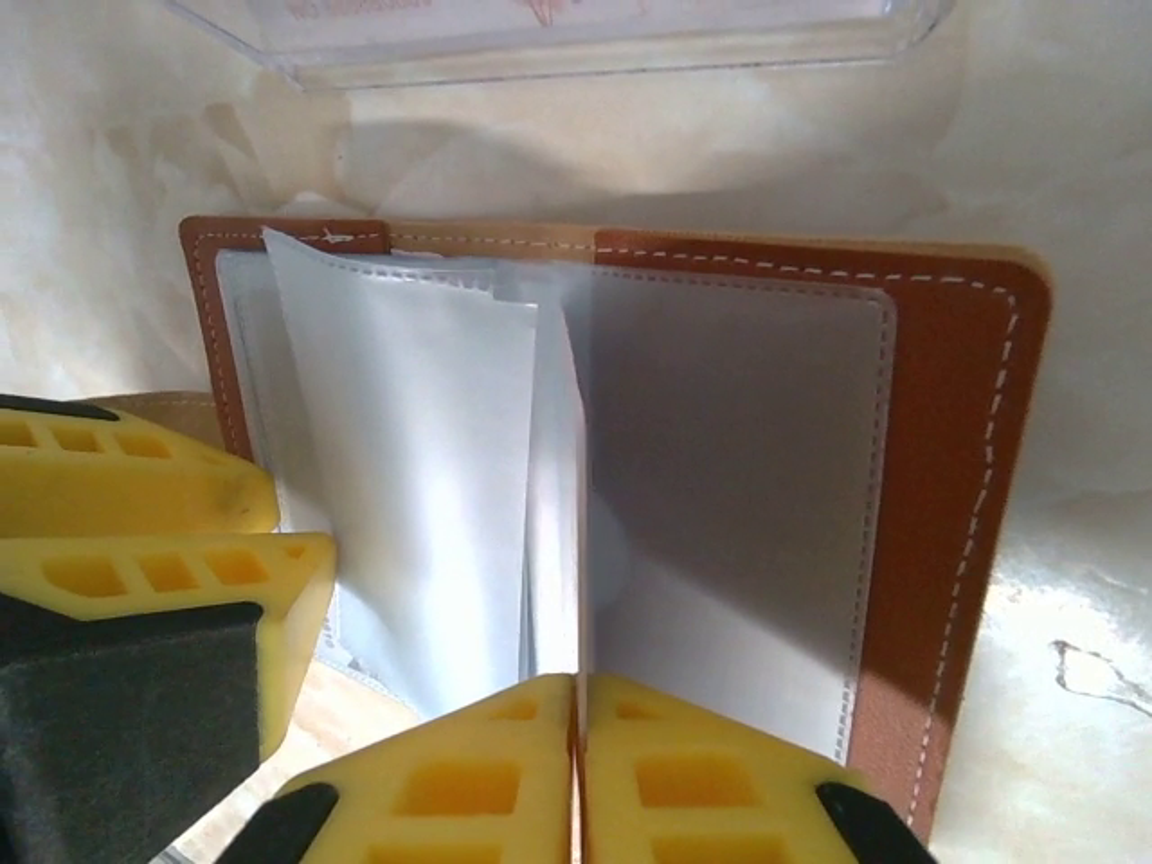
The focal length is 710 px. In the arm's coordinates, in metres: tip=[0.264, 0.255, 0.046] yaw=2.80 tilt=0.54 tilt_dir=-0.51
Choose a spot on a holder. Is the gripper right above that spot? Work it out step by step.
Holder: pixel (954, 467)
Where the gripper would land: (674, 592)
Gap right in the picture ≈ 0.037 m
Gap up in the picture ≈ 0.030 m
Picture right, in the arm's axes = (cos(yaw), sin(yaw)) = (cos(2.80), sin(2.80)) = (-0.942, 0.335)
Picture up, in the arm's axes = (-sin(yaw), cos(yaw)) = (-0.335, -0.942)
Move = gap right × picture right + gap up × picture up = 0.037 × (-0.942, 0.335) + 0.030 × (-0.335, -0.942) = (-0.045, -0.016) m
Goal = tip + move = (0.264, 0.255) + (-0.045, -0.016) = (0.219, 0.239) m
Length of the move = √((-0.045)² + (-0.016)²) = 0.048 m
Lined up (within 0.02 m)? 0.048 ≥ 0.02, so no
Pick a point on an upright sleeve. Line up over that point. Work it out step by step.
Upright sleeve: pixel (560, 486)
Where the gripper would land: (674, 592)
Gap right in the picture ≈ -0.019 m
Gap up in the picture ≈ 0.018 m
Picture right, in the arm's axes = (cos(yaw), sin(yaw)) = (cos(2.80), sin(2.80)) = (-0.942, 0.335)
Picture up, in the arm's axes = (-sin(yaw), cos(yaw)) = (-0.335, -0.942)
Move = gap right × picture right + gap up × picture up = -0.019 × (-0.942, 0.335) + 0.018 × (-0.335, -0.942) = (0.012, -0.023) m
Goal = tip + move = (0.264, 0.255) + (0.012, -0.023) = (0.276, 0.232) m
Length of the move = √(0.012² + (-0.023)²) = 0.026 m
Lined up to begin with (within 0.02 m)? 0.026 ≥ 0.02, so no
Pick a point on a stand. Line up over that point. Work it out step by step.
Stand: pixel (576, 35)
Where the gripper would land: (674, 592)
Gap right in the picture ≈ -0.020 m
Gap up in the picture ≈ 0.084 m
Picture right, in the arm's axes = (cos(yaw), sin(yaw)) = (cos(2.80), sin(2.80)) = (-0.942, 0.335)
Picture up, in the arm's axes = (-sin(yaw), cos(yaw)) = (-0.335, -0.942)
Move = gap right × picture right + gap up × picture up = -0.020 × (-0.942, 0.335) + 0.084 × (-0.335, -0.942) = (-0.009, -0.086) m
Goal = tip + move = (0.264, 0.255) + (-0.009, -0.086) = (0.255, 0.169) m
Length of the move = √((-0.009)² + (-0.086)²) = 0.086 m
Lined up to begin with (within 0.02 m)? 0.086 ≥ 0.02, so no
